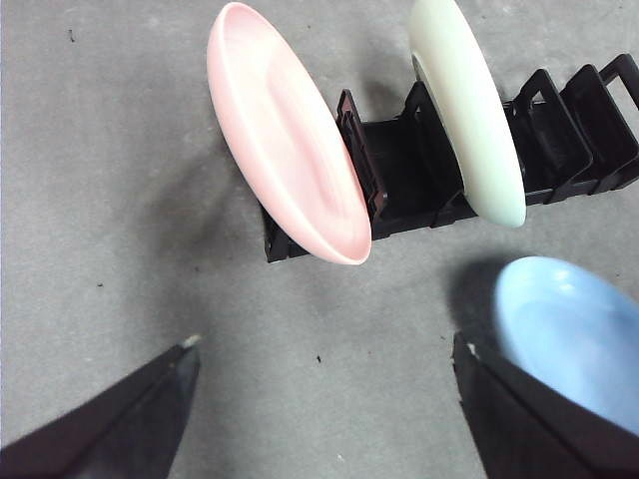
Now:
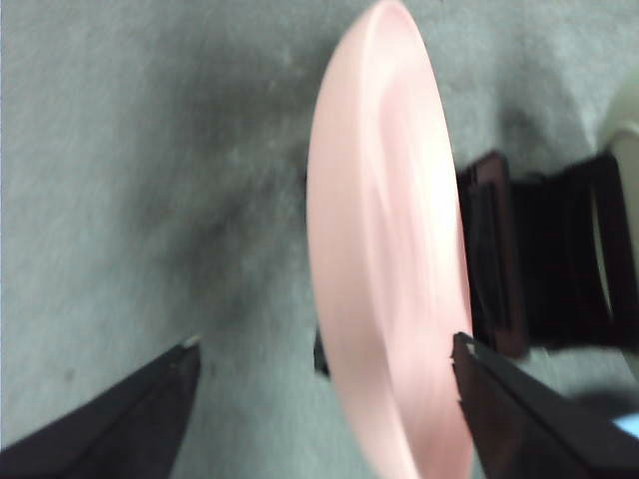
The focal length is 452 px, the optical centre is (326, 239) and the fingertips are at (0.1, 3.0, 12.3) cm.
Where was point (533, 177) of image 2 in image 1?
[393, 118]
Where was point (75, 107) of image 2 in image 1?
[77, 127]
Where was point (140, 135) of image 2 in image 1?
[122, 137]
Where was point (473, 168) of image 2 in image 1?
[340, 111]
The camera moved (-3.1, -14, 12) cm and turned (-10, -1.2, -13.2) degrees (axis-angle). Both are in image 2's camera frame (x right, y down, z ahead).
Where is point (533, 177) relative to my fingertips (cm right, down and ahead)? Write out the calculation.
Same point in image 1: (393, 118)
Lens distortion: small
With the camera's turn undone = (393, 118) rotated by (10, 1.2, 13.2) degrees = (444, 50)
Parallax in y = 50 - 177 = -127 px
Pixels from centre = 50 - 239 = -189 px
Depth = (focal length × move down - pixels from centre × move ahead) / parallax = (452 × (-14) - (-189) × 12) / (-127) = (-6328 - (-2268)) / (-127) = -4060 / (-127) = 32.0 cm
Right of the camera ≈ 14.5 cm
Down from the camera ≈ -4.4 cm
Offset = (right, down, depth) - fingertips = (14.5, -4.4, 32.0) - (0.1, 3.0, 12.3) = (14.4, -7.4, 19.7) cm
Would the fingertips close on that exact spot? no
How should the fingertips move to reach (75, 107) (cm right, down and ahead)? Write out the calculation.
Same point in image 1: (77, 127)
Lens distortion: small
With the camera's turn undone = (77, 127) rotated by (10, 1.2, 13.2) degrees = (115, -17)
Parallax in y = -17 - 107 = -124 px
Pixels from centre = -17 - 239 = -256 px
Depth = (focal length × move down - pixels from centre × move ahead) / parallax = (452 × (-14) - (-256) × 12) / (-124) = (-6328 - (-3072)) / (-124) = -3256 / (-124) = 26.3 cm
Right of the camera = (x - centre x) × depth / focal length = (75 - 326) × 26.3 / 452 = -14.6 cm
Down from the camera = (y - centre y) × depth / focal length = (107 - 239) × 26.3 / 452 = -7.7 cm
Offset = (right, down, depth) - fingertips = (-14.6, -7.7, 26.3) - (0.1, 3.0, 12.3) = (-14.7, -10.7, 14.0) cm
Would the fingertips close on that exact spot? no
